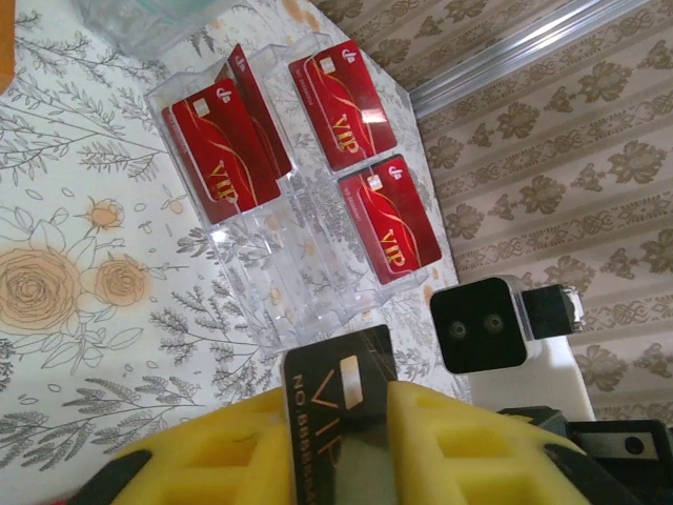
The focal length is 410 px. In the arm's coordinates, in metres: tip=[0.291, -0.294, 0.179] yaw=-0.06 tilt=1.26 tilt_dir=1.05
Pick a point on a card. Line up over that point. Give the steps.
Card: at (334, 86)
Going straight down, the gripper lands at: (347, 403)
Offset right in the picture ≈ 0.071 m, after correcting for the viewing angle (in raw pixels, the point is left of the landing spot)
Offset up in the picture ≈ 0.246 m
Picture right, in the arm's axes = (cos(yaw), sin(yaw)) = (cos(-0.06), sin(-0.06)) = (0.998, -0.060)
Picture up, in the arm's axes = (-sin(yaw), cos(yaw)) = (0.060, 0.998)
Move = offset right * picture right + offset up * picture up = 0.071 * (0.998, -0.060) + 0.246 * (0.060, 0.998) = (0.086, 0.241) m
New position = tip + move = (0.291, -0.294) + (0.086, 0.241) = (0.377, -0.053) m
Distance to move = sqrt(0.086^2 + 0.241^2) = 0.256 m
Lined up before moving (within 0.02 m)? 0.256 >= 0.02, so no
